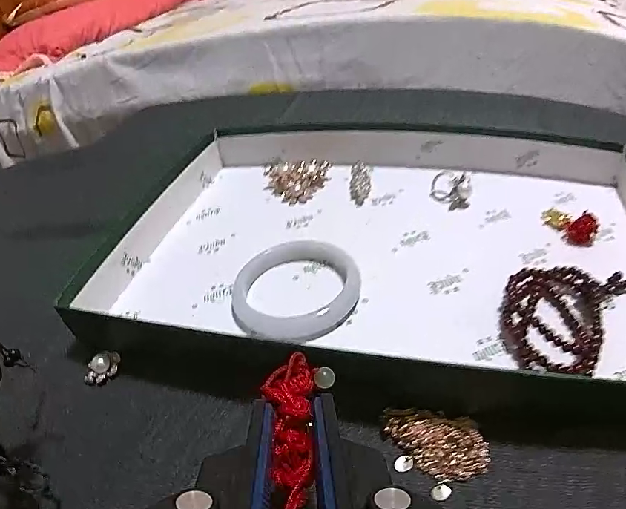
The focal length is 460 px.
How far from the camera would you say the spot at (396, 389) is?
~17.2 centimetres

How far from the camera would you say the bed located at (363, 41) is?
~55.2 centimetres

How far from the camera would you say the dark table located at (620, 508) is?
~12.6 centimetres

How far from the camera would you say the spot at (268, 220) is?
~30.7 centimetres

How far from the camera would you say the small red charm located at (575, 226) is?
~24.1 centimetres

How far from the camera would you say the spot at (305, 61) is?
~59.2 centimetres

